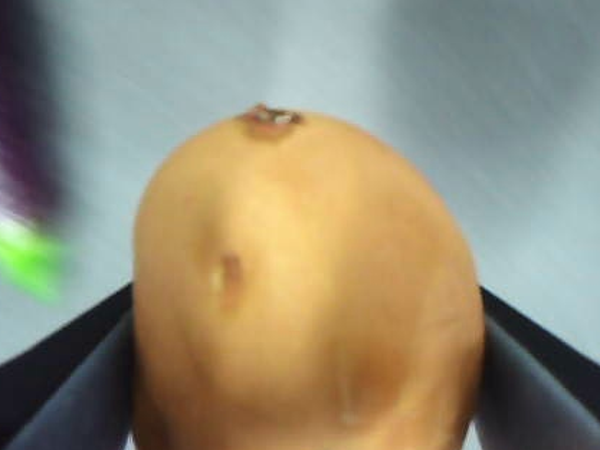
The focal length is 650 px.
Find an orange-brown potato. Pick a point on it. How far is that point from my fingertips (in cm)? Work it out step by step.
Where the fingertips would meet: at (311, 292), depth ≈ 13.4 cm
Orange-brown potato: at (308, 309), depth ≈ 8.3 cm
Forward = object depth − fingertip depth = 8.3 − 13.4 = -5.1 cm
Right of the fingertips ≈ 0.0 cm
Down from the fingertips ≈ -0.8 cm
Distance = √(forward² + right² + down²) = √((-5.1)² + 0.0² + (-0.8)²) = 5.2 cm
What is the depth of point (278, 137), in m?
0.096
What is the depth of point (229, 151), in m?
0.096
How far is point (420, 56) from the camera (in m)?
0.225
